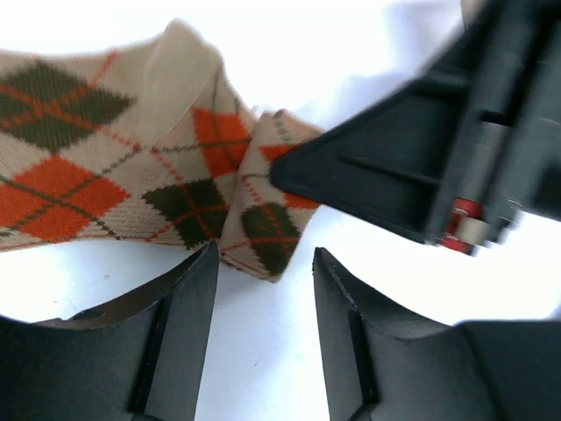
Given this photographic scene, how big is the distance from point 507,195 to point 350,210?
2.34 inches

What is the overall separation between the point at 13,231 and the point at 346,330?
131mm

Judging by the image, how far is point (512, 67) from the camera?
0.116m

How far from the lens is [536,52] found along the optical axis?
0.115 metres

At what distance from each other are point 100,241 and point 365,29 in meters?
0.202

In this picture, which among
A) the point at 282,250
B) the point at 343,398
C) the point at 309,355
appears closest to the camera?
the point at 343,398

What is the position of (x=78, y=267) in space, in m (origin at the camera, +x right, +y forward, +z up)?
(-0.088, 0.149, -0.024)

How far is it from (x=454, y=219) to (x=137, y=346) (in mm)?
116

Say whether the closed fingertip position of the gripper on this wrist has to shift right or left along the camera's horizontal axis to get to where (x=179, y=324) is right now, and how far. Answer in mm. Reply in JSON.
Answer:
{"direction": "left", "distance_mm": 21}

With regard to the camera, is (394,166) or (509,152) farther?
(394,166)

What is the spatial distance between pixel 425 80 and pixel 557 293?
17.28 inches

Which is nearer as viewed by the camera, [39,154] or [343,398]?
[343,398]

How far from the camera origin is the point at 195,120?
5.97 inches

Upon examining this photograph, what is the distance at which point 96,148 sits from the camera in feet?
0.466

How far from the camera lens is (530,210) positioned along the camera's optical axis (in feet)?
0.444

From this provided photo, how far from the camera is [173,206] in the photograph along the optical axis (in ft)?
0.496

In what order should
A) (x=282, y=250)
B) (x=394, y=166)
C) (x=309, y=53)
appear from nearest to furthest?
(x=394, y=166) → (x=282, y=250) → (x=309, y=53)

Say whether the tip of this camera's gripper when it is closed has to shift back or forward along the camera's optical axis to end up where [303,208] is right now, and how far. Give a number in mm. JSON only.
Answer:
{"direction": "forward", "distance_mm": 26}

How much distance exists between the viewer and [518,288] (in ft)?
1.203

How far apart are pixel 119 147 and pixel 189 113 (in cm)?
3.3

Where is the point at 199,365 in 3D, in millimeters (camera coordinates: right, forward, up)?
(-27, 117, -52)

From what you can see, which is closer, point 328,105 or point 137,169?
point 137,169

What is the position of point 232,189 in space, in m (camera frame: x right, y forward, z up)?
(-0.024, 0.177, 0.012)

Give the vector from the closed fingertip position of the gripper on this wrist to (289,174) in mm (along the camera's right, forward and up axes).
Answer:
(11, 15, 36)

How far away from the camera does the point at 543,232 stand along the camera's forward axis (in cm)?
38.6

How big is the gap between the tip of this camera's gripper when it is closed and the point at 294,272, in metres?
0.065

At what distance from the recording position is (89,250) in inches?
5.92
